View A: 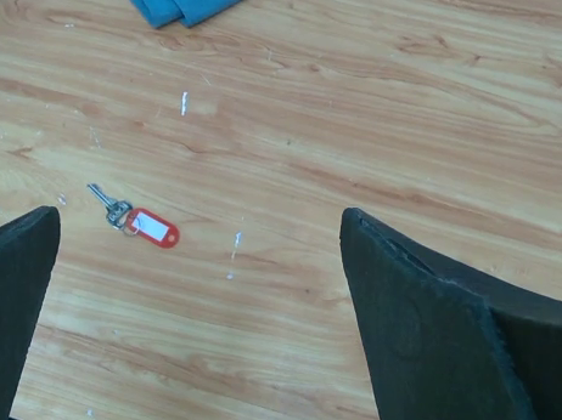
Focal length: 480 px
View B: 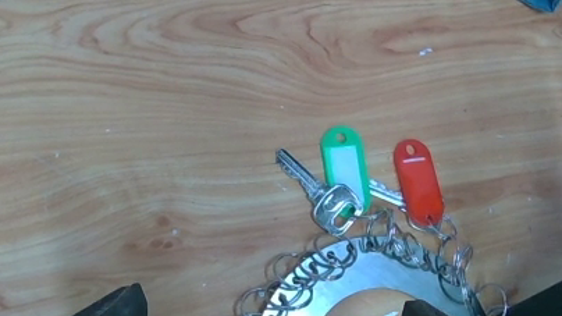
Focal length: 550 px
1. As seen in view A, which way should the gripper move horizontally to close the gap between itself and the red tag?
left
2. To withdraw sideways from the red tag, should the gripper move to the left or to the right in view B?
left
